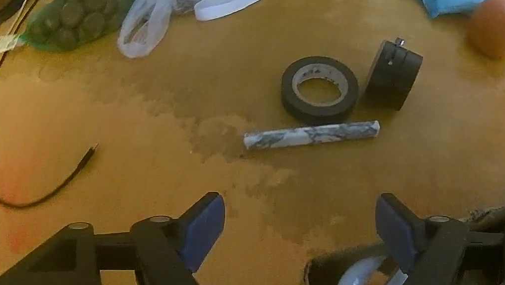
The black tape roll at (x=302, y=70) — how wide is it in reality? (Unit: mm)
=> Best guess: 73 millimeters.
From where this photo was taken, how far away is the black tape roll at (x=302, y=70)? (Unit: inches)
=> It's about 14.1 inches away.
